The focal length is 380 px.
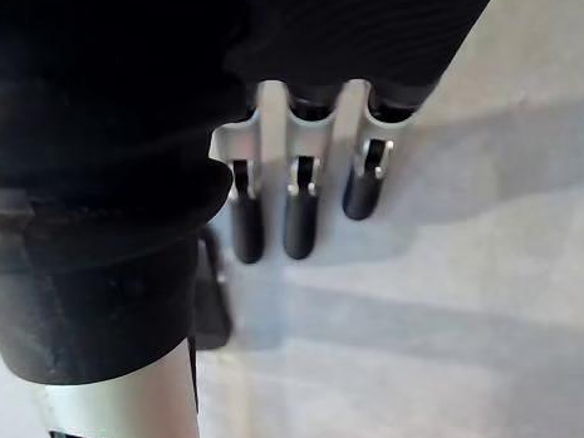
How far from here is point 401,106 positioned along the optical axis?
10.4 cm

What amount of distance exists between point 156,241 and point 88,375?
1.57 inches

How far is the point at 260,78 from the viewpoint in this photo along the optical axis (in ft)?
0.247

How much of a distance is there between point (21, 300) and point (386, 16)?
0.083 meters

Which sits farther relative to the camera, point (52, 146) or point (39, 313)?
point (39, 313)

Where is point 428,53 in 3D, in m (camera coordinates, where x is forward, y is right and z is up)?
(0.076, 0.027, 0.032)

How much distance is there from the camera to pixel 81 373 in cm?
8.0

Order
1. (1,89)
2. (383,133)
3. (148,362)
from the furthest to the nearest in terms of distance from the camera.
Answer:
(383,133) → (148,362) → (1,89)

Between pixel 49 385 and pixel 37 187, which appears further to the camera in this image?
pixel 49 385

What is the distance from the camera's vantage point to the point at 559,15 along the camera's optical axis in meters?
0.136

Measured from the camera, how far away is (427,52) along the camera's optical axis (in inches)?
3.01

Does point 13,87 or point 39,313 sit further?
point 39,313

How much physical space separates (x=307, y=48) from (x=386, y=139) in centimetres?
7.5

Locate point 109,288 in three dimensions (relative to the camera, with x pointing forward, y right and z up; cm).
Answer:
(7.3, -3.6, -1.4)

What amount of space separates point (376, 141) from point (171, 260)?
88 mm

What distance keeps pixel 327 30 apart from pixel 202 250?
0.442ft

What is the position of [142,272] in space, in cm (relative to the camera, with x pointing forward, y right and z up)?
(7.6, -3.1, -1.1)

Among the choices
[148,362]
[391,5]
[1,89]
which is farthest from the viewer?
[148,362]

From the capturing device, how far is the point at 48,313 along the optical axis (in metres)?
0.071

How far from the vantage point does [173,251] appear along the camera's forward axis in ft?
0.258

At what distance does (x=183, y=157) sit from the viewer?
0.063 m

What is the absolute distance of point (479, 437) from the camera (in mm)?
208
